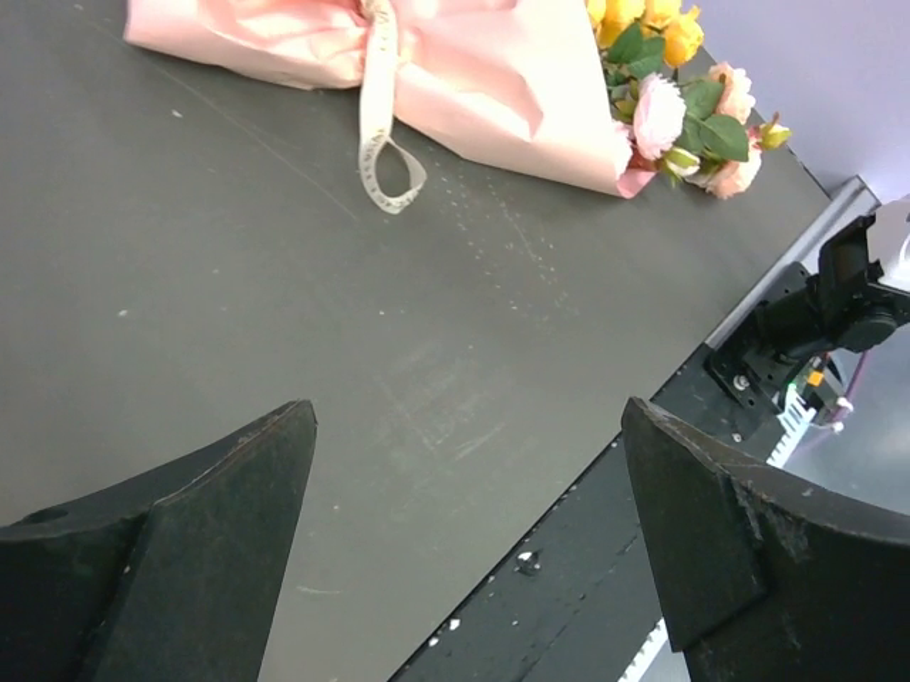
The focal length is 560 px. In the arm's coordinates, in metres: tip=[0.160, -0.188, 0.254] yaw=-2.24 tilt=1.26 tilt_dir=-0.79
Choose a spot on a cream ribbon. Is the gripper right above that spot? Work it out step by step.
Cream ribbon: at (380, 64)
Where the gripper would land: (339, 497)
Gap right in the picture ≈ -0.004 m
Gap up in the picture ≈ 0.316 m
Picture right, in the arm's axes = (cos(yaw), sin(yaw)) = (cos(-2.24), sin(-2.24)) = (-0.620, -0.784)
Picture up, in the arm's axes = (-sin(yaw), cos(yaw)) = (0.784, -0.620)
Move = gap right * picture right + gap up * picture up = -0.004 * (-0.620, -0.784) + 0.316 * (0.784, -0.620) = (0.250, -0.193) m
New position = tip + move = (0.160, -0.188) + (0.250, -0.193) = (0.410, -0.381) m
Distance to move = sqrt(0.250^2 + (-0.193)^2) = 0.316 m
Lined up (within 0.02 m)? 0.316 >= 0.02, so no
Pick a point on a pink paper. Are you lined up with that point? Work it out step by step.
Pink paper: at (501, 78)
Where the gripper would land: (339, 497)
Gap right in the picture ≈ 0.084 m
Gap up in the picture ≈ 0.303 m
Picture right, in the arm's axes = (cos(yaw), sin(yaw)) = (cos(-2.24), sin(-2.24)) = (-0.620, -0.784)
Picture up, in the arm's axes = (-sin(yaw), cos(yaw)) = (0.784, -0.620)
Move = gap right * picture right + gap up * picture up = 0.084 * (-0.620, -0.784) + 0.303 * (0.784, -0.620) = (0.185, -0.254) m
New position = tip + move = (0.160, -0.188) + (0.185, -0.254) = (0.345, -0.442) m
Distance to move = sqrt(0.185^2 + (-0.254)^2) = 0.314 m
Lined up (within 0.02 m)? 0.314 >= 0.02, so no
